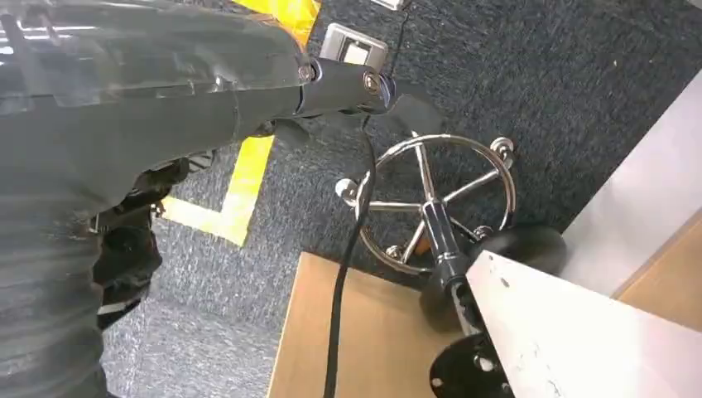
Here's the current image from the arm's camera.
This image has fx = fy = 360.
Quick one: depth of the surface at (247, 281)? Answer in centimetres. 88.2
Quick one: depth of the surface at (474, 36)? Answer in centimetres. 65.8
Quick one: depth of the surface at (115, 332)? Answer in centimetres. 93.8
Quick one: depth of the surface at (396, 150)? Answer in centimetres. 64.4
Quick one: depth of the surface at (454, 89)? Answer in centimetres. 69.8
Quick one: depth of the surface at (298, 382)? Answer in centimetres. 57.6
